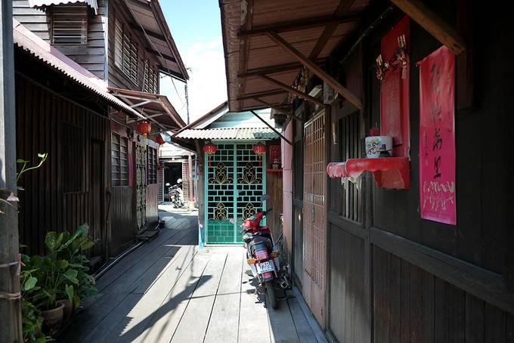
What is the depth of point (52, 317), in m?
3.702
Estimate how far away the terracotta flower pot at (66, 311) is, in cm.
398.4
